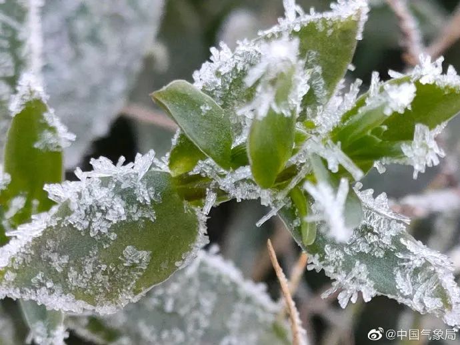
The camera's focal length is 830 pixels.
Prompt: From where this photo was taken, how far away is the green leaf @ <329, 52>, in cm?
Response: 8.0

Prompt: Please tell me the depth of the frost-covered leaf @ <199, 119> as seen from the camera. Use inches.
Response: 2.9

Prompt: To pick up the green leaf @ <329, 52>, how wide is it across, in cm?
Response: 0.6

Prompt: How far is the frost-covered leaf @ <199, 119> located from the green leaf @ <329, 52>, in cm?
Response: 1.5

